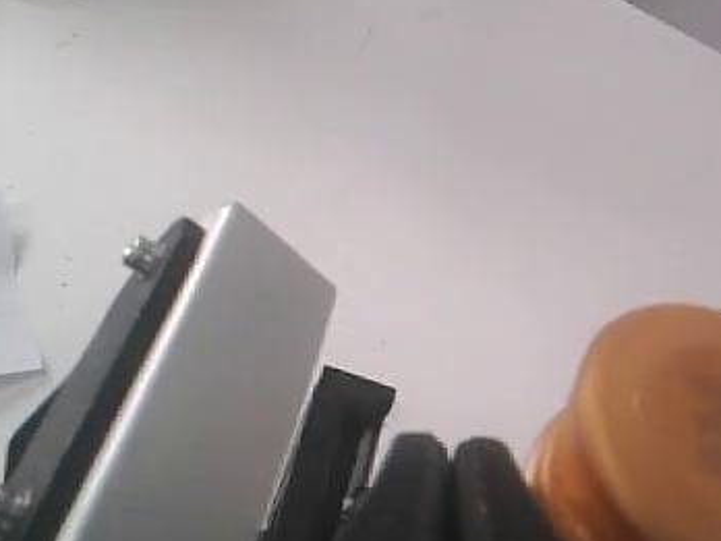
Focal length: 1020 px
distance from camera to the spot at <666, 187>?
49.5 cm.

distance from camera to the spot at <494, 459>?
10.8 cm.

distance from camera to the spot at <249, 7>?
61.5 cm.

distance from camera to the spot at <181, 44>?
58.9 cm.

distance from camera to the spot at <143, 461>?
13.4 cm.

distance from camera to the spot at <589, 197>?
49.1 cm.

